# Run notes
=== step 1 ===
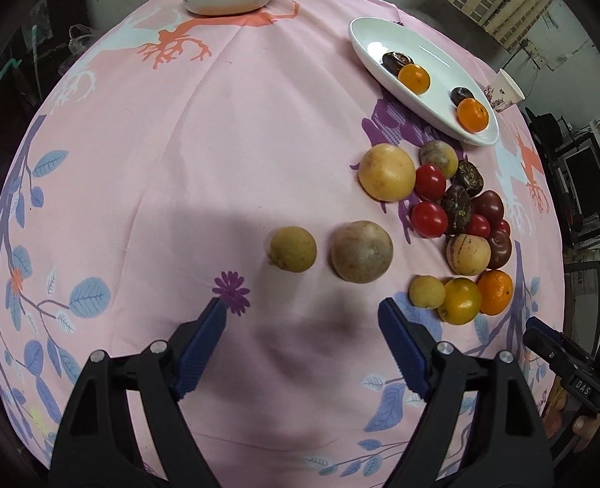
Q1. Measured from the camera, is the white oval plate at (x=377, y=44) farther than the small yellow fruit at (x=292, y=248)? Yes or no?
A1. Yes.

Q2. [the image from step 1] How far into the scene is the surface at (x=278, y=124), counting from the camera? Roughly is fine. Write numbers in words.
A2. Seven inches.

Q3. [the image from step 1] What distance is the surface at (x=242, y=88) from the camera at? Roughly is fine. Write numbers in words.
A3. Seven inches.

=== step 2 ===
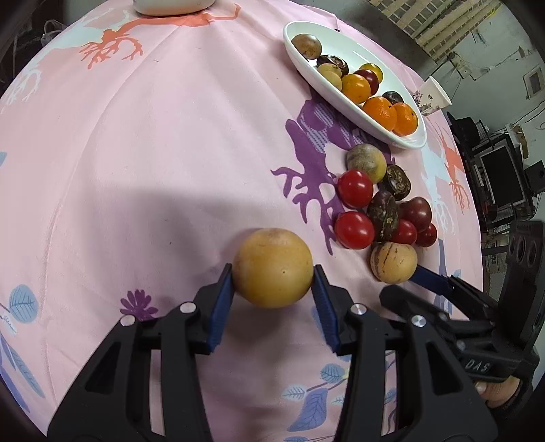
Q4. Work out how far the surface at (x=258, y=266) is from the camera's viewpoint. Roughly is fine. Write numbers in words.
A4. Four inches.

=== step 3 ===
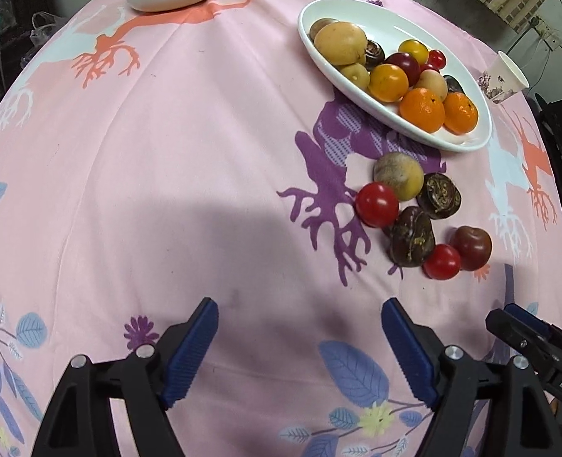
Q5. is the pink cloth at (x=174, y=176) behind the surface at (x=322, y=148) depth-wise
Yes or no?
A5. No.

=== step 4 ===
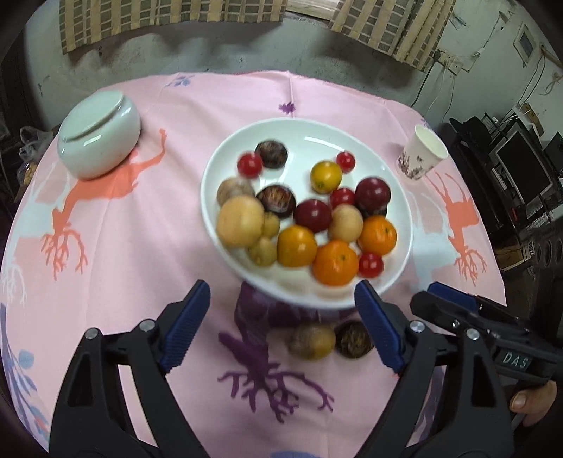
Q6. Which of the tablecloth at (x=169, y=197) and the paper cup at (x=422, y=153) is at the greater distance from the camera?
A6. The paper cup.

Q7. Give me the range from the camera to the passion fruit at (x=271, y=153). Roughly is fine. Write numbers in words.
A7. Ten inches.

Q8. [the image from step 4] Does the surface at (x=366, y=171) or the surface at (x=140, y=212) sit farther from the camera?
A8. The surface at (x=366, y=171).

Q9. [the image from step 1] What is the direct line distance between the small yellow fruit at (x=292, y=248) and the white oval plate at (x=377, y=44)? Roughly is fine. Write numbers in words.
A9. Thirteen inches.

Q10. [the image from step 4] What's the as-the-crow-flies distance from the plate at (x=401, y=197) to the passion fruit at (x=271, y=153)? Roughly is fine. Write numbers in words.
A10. Seven inches.

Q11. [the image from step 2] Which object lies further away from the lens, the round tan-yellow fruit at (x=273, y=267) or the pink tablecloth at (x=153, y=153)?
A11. The pink tablecloth.

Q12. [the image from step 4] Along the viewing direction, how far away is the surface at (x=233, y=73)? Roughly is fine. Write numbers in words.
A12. Twenty-nine inches.

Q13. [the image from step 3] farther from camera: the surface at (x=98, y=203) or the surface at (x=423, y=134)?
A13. The surface at (x=423, y=134).

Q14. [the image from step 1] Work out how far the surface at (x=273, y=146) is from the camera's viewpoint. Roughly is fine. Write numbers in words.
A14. Six inches.

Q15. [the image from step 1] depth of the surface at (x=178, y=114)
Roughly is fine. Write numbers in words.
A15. Six inches.

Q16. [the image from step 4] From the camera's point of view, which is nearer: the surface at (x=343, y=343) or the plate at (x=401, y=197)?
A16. The surface at (x=343, y=343).

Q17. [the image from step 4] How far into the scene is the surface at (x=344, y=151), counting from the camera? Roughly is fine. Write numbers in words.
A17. Eleven inches.

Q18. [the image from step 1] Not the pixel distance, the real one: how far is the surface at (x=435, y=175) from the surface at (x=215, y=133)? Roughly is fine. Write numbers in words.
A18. Seven inches.

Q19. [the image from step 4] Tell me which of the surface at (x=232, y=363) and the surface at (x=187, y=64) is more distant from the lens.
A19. The surface at (x=187, y=64).

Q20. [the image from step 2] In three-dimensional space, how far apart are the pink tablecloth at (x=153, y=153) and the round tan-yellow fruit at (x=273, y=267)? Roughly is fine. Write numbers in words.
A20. Four inches.

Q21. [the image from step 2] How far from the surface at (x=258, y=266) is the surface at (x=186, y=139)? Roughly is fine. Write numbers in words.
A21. Four inches.

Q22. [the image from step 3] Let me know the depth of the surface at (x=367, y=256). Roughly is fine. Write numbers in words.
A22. Seven inches.

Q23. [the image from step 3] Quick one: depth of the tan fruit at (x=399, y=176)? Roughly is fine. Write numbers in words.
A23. Seven inches.

